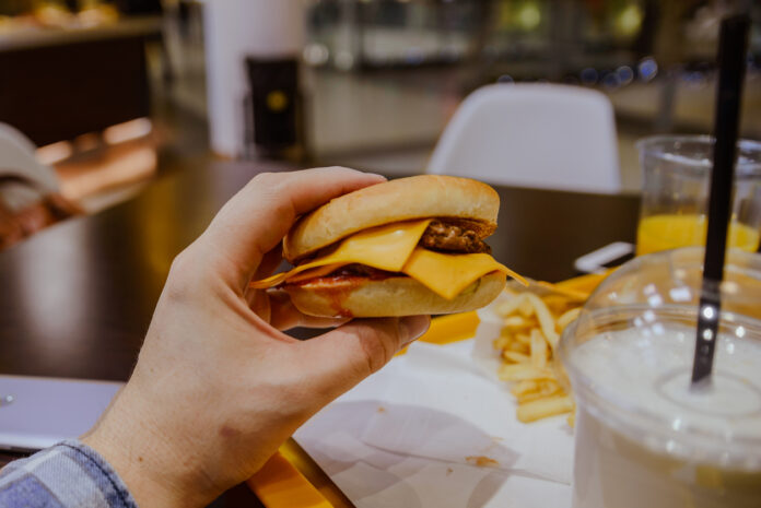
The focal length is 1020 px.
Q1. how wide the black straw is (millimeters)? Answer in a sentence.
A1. It's about 7 mm across.

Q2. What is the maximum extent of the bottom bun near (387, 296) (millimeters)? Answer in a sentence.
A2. That's around 89 mm.

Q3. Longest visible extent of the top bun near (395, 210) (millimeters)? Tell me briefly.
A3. Maybe 89 mm.

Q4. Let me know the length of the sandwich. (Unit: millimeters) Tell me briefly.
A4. Roughly 104 mm.

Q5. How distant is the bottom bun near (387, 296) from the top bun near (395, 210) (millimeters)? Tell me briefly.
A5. Somewhere around 36 mm.

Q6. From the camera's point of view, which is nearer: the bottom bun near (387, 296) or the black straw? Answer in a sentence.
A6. The black straw is closest.

